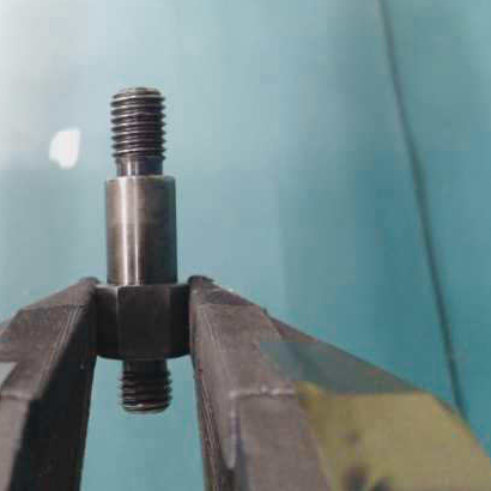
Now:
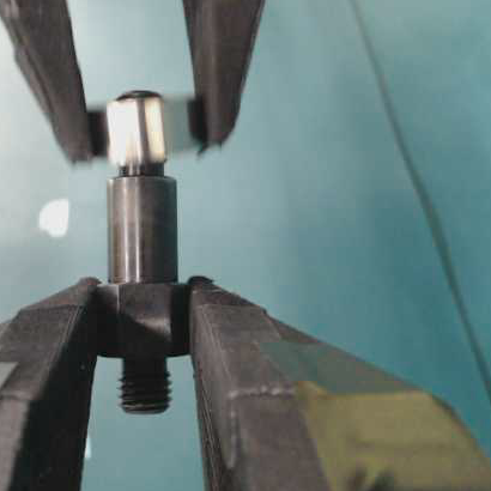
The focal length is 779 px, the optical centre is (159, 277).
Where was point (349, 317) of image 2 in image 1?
[331, 270]
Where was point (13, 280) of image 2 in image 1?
[23, 210]
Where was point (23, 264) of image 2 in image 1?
[33, 194]
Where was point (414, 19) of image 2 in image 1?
out of view
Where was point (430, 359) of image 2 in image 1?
[400, 315]
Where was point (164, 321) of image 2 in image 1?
moved
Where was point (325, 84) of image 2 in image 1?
[334, 31]
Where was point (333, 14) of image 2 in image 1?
out of view
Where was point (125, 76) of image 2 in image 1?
[139, 5]
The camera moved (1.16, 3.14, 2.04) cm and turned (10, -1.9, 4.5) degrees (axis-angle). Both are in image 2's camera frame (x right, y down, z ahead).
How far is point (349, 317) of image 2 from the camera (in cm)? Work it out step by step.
Same point in image 1: (331, 270)
Lens distortion: small
With the camera's turn undone = (331, 270) rotated by (-10, 1.9, -4.5) degrees = (365, 393)
Shift in y = 393 - 317 = 76 px
Pixels from centre = 393 - 277 = 116 px
Depth = (focal length × move down - pixels from centre × move ahead) / shift = (779 × 3.14 - 116 × 2.04) / 76 = (2446.06 - 236.64) / 76 = 2209.42 / 76 = 29.1 cm
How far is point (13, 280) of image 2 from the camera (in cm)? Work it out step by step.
Same point in image 1: (23, 210)
Lens distortion: small
With the camera's turn undone = (23, 210) rotated by (-10, 1.9, -4.5) degrees = (50, 356)
Shift in y = 356 - 280 = 76 px
Pixels from centre = 356 - 277 = 79 px
Depth = (focal length × move down - pixels from centre × move ahead) / shift = (779 × 3.14 - 79 × 2.04) / 76 = (2446.06 - 161.16) / 76 = 2284.9 / 76 = 30.1 cm
